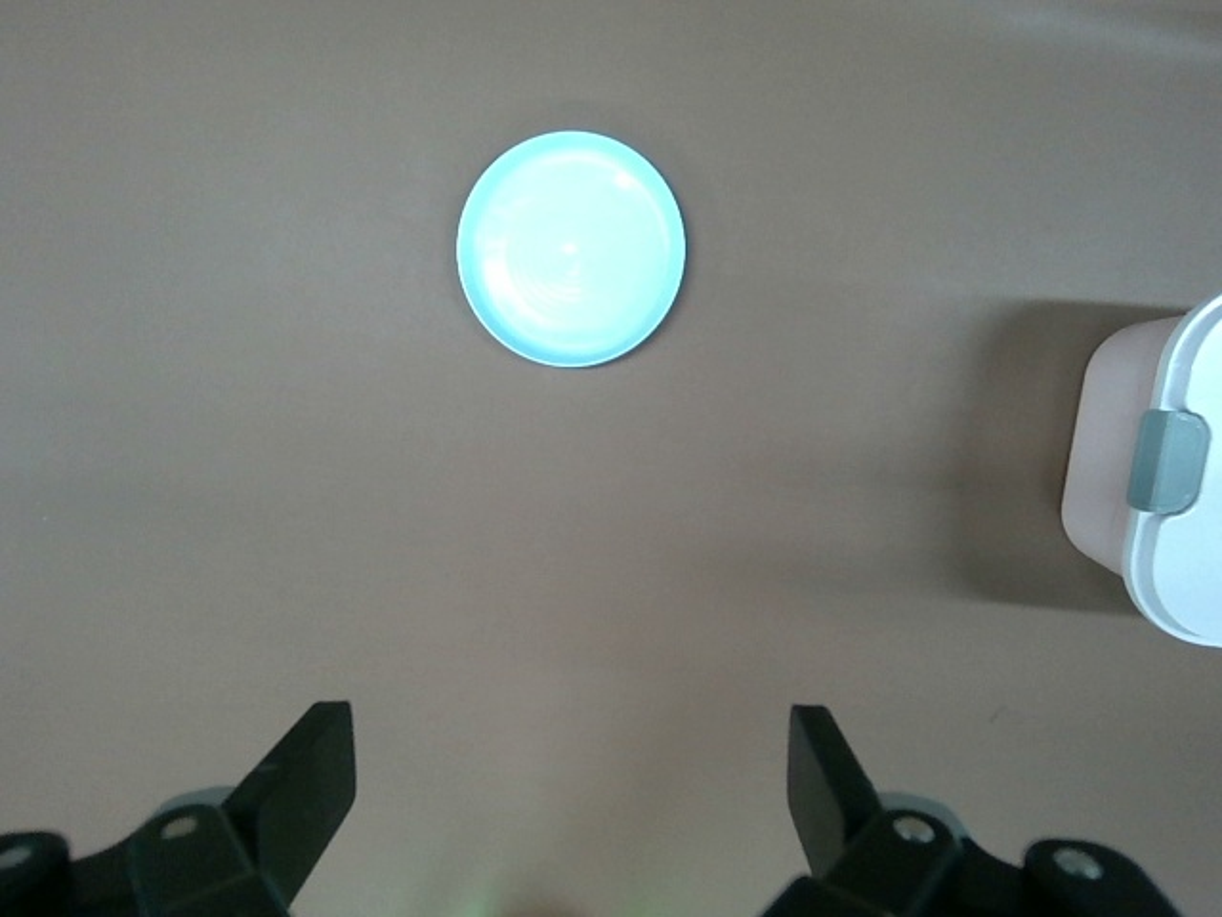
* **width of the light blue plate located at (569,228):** 0.19 m
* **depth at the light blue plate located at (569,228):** 0.61 m
